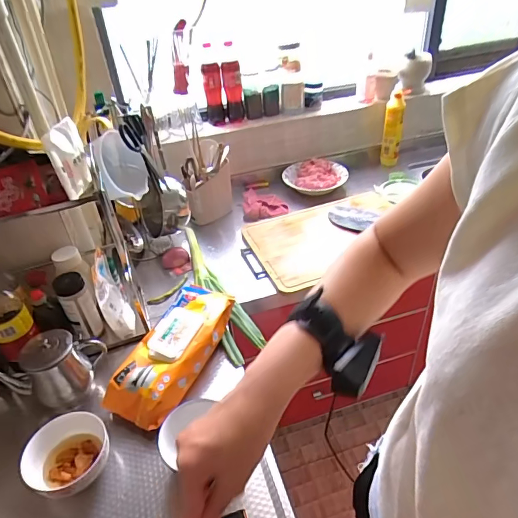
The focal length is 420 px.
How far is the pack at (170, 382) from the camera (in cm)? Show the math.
Endpoints: (226, 293), (122, 418)
Real size ≈ 31.1 cm
Size in pixels = sqrt((226 - 122)^2 + (418 - 293)^2) = 163 px
Depth = focal length * real size / size in pixels = 420 * 31.1 / 163 = 80.1 cm
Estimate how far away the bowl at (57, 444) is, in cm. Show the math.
Endpoints: (21, 454), (109, 454)
Real size ≈ 14.0 cm
Size in pixels = 109 - 21 = 88 px
Depth = focal length * real size / size in pixels = 420 * 14.0 / 88 = 66.8 cm
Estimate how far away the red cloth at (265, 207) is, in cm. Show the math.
Endpoints: (242, 206), (288, 206)
Real size ≈ 14.1 cm
Size in pixels = 288 - 242 = 46 px
Depth = focal length * real size / size in pixels = 420 * 14.1 / 46 = 128.7 cm
